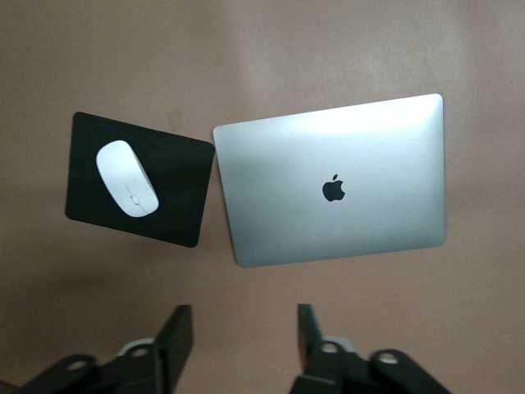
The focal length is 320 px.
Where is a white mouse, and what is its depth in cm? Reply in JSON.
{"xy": [123, 174], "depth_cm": 43.6}
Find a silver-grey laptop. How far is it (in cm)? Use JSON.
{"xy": [338, 182], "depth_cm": 43.9}
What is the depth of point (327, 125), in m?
0.421
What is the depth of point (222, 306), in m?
0.505
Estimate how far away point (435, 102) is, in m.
0.407
